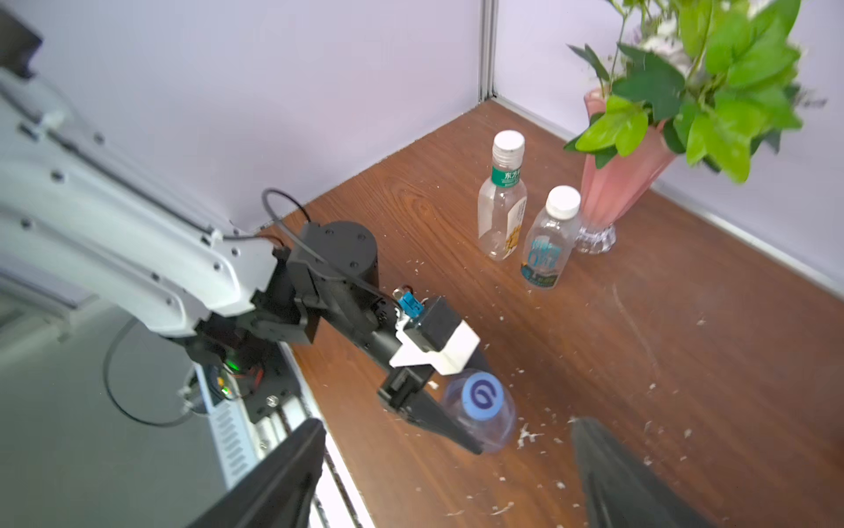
I need the width of the blue cap at column 482, row 389. Measure in meters. Leave out the unit. 0.034
Of the white cap at column 564, row 196 and the blue cap at column 482, row 389, which lies nearer to the camera? blue cap
Find the depth of the pink flower vase at column 613, row 185. Measure in meters. Leave out the unit. 0.401
